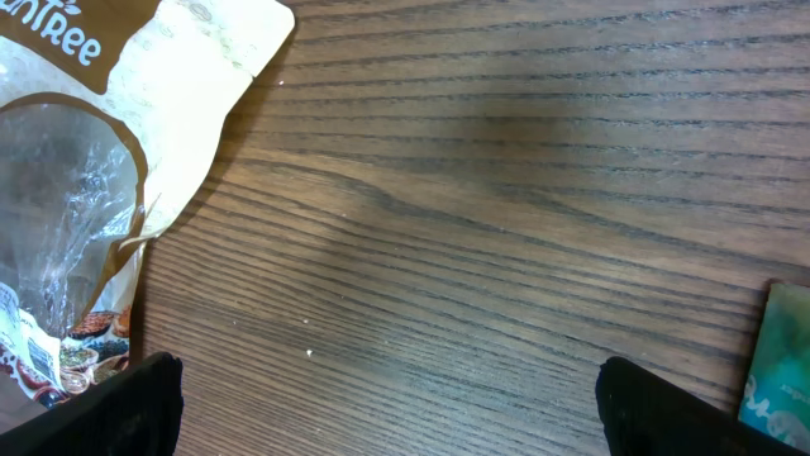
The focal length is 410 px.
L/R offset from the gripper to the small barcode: 16 cm left.
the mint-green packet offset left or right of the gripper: 10 cm right.
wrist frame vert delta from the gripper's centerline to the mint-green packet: 2 cm down.
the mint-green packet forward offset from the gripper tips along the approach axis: 1 cm.
